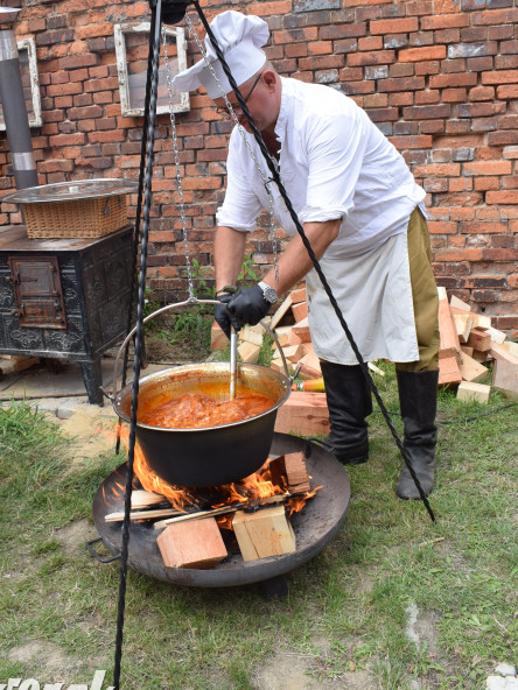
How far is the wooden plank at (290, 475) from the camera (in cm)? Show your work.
Endpoints: (286, 454), (296, 494)
Real size: about 18.4 cm
Size in the image = sqrt((296 - 286)^2 + (494 - 454)^2) = 41 px
Focal length: about 680 px
Depth = focal length * real size / size in the image = 680 * 18.4 / 41 = 305.2 cm
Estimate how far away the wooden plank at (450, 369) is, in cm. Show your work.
Endpoints: (450, 356), (450, 385)
Real size: about 19.6 cm
Size in the image = 385 - 356 = 29 px
Depth = focal length * real size / size in the image = 680 * 19.6 / 29 = 459.6 cm
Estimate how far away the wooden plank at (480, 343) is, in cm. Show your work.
Endpoints: (481, 330), (481, 358)
Real size: about 20.9 cm
Size in the image = 358 - 330 = 28 px
Depth = focal length * real size / size in the image = 680 * 20.9 / 28 = 507.6 cm
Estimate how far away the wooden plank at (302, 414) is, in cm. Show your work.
Endpoints: (277, 415), (329, 415)
Real size: about 31.0 cm
Size in the image = 329 - 277 = 52 px
Depth = focal length * real size / size in the image = 680 * 31.0 / 52 = 405.4 cm
